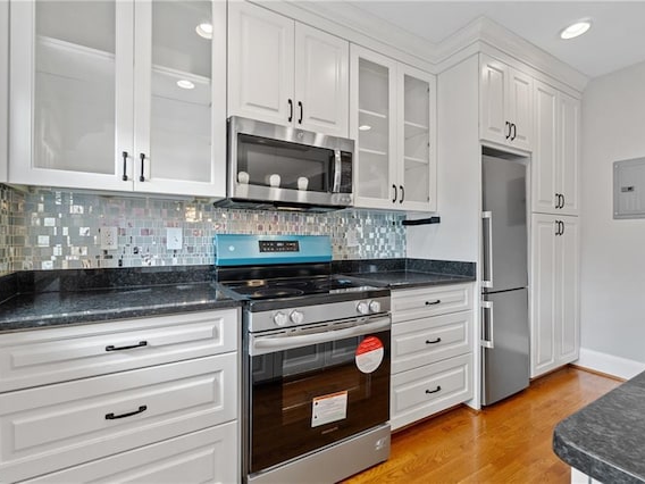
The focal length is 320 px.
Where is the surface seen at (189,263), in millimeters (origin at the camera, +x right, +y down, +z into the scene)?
(-781, 124, 1898)

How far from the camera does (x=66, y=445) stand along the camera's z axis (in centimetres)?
113

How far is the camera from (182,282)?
186 cm

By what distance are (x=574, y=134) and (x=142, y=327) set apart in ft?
12.1

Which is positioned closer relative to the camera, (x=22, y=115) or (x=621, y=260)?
(x=22, y=115)

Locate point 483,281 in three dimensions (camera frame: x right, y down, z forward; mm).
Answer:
(1127, 276, 2268)

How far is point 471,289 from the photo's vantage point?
2293 mm

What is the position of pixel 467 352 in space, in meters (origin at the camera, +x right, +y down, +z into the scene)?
(1.02, 0.78, 2.29)

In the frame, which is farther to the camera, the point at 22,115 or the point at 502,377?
the point at 502,377

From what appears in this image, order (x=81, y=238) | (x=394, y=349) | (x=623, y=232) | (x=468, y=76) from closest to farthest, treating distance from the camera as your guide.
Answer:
(x=81, y=238), (x=394, y=349), (x=468, y=76), (x=623, y=232)

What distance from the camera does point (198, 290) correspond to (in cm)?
167

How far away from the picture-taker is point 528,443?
1.94m

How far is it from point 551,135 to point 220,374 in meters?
3.12

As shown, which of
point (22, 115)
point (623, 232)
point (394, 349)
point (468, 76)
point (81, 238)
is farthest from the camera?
point (623, 232)

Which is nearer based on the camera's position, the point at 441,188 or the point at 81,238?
the point at 81,238

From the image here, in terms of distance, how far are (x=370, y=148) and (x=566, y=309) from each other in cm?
231

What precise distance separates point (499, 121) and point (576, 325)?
207cm

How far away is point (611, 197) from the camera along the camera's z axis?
9.46 ft

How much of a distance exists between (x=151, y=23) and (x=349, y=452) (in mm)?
2321

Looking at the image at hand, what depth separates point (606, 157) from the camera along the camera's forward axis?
2.91m

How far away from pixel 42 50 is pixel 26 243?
2.81ft

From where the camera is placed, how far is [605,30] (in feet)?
7.52

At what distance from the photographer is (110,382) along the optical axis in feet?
3.91
